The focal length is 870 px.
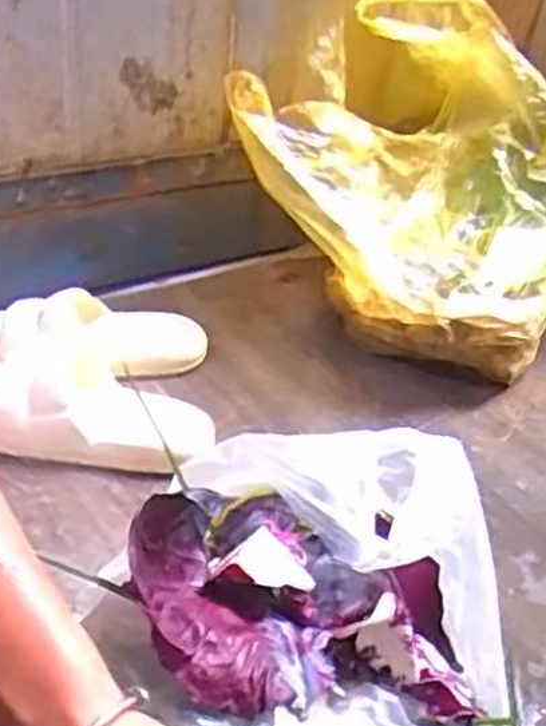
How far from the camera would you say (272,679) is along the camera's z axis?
48.5 centimetres

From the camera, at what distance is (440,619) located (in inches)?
24.10

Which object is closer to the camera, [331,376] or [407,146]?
[331,376]

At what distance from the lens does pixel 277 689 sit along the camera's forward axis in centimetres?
48.5

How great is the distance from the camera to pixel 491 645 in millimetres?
595

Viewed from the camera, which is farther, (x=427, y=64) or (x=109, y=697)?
(x=427, y=64)

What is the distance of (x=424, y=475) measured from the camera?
25.44 inches

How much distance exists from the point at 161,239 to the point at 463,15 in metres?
0.414

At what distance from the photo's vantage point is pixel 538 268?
968mm

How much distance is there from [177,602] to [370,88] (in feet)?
2.573

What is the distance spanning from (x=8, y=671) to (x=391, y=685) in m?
0.303

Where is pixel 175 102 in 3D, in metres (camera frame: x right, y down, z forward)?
(-0.100, -0.268, 0.924)

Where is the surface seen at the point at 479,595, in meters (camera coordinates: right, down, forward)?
(0.147, 0.166, 0.604)

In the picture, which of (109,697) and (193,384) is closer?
(109,697)

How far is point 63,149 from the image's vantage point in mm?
881

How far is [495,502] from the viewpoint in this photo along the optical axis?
78.7cm

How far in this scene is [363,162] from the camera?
932mm

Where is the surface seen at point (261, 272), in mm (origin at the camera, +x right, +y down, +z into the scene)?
(-13, -109, 1065)

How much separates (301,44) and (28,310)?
405 mm

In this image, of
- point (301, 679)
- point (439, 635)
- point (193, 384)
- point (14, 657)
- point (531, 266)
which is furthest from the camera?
point (531, 266)

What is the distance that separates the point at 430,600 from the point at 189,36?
599mm

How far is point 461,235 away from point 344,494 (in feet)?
1.655

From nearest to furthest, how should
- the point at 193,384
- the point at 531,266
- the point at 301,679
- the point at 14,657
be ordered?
the point at 14,657
the point at 301,679
the point at 193,384
the point at 531,266
